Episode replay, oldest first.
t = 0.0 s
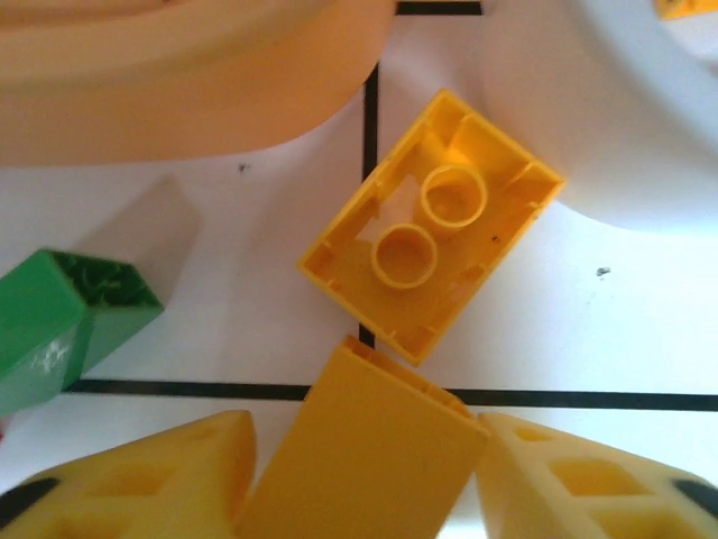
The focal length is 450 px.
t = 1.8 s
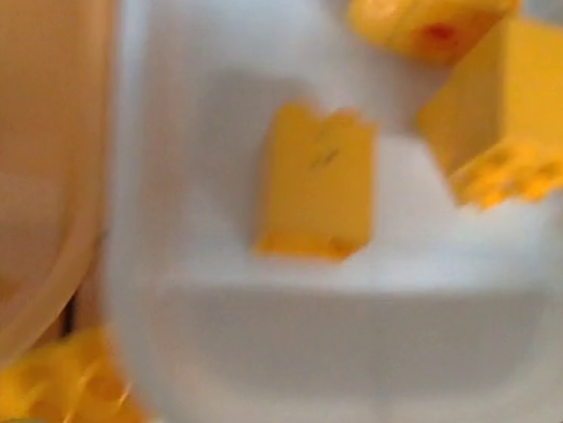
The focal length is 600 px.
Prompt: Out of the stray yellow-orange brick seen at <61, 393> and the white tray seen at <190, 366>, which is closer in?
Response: the stray yellow-orange brick

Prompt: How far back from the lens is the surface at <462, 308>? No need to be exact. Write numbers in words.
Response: twenty-one centimetres

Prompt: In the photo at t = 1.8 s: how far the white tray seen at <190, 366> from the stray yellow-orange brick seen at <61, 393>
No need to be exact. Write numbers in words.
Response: four centimetres

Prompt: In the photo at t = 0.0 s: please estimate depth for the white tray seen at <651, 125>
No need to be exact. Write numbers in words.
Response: five centimetres

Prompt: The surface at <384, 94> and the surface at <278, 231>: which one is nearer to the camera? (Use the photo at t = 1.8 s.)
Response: the surface at <278, 231>

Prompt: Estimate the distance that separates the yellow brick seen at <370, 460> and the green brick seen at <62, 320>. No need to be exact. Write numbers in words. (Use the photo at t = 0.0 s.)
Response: six centimetres

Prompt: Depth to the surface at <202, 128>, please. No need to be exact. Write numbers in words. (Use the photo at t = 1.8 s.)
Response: twenty centimetres

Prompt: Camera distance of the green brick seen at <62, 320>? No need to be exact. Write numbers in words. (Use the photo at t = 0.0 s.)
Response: eight centimetres

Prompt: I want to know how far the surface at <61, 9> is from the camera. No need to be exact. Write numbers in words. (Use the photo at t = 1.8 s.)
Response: twenty-one centimetres

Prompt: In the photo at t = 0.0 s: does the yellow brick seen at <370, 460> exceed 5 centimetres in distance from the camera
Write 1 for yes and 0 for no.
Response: 1

